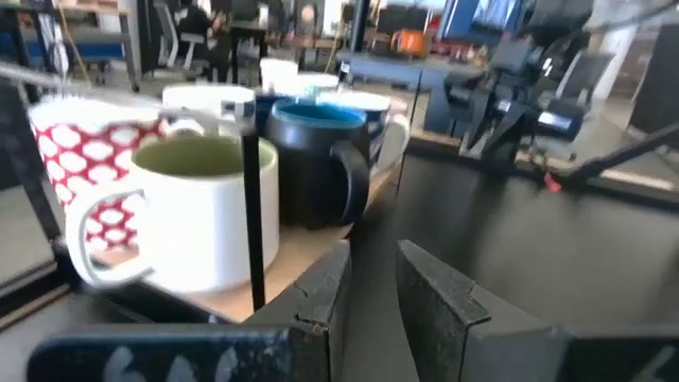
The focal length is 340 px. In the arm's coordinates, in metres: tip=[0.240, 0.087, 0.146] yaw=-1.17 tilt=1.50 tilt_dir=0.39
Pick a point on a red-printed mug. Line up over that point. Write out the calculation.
Red-printed mug: pixel (80, 159)
Going straight down, the gripper lands: below the picture
Gap right in the picture ≈ -0.189 m
Gap up in the picture ≈ 0.129 m
Picture right, in the arm's axes = (cos(yaw), sin(yaw)) = (cos(-1.17), sin(-1.17)) = (0.390, -0.921)
Picture up, in the arm's axes = (-sin(yaw), cos(yaw)) = (0.921, 0.390)
Move = gap right · picture right + gap up · picture up = -0.189 · (0.390, -0.921) + 0.129 · (0.921, 0.390) = (0.045, 0.224) m
Target = tip + move = (0.240, 0.087) + (0.045, 0.224) = (0.285, 0.311) m
Distance to move = √(0.045² + 0.224²) = 0.228 m
Lined up to begin with (within 0.02 m)? 0.228 ≥ 0.02, so no
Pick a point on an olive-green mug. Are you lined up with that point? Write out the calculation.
Olive-green mug: pixel (207, 213)
Going straight down, the gripper lands: below the picture
Gap right in the picture ≈ -0.091 m
Gap up in the picture ≈ 0.096 m
Picture right, in the arm's axes = (cos(yaw), sin(yaw)) = (cos(-1.17), sin(-1.17)) = (0.390, -0.921)
Picture up, in the arm's axes = (-sin(yaw), cos(yaw)) = (0.921, 0.390)
Move = gap right · picture right + gap up · picture up = -0.091 · (0.390, -0.921) + 0.096 · (0.921, 0.390) = (0.053, 0.121) m
Target = tip + move = (0.240, 0.087) + (0.053, 0.121) = (0.293, 0.208) m
Distance to move = √(0.053² + 0.121²) = 0.132 m
Lined up (within 0.02 m)? 0.132 ≥ 0.02, so no
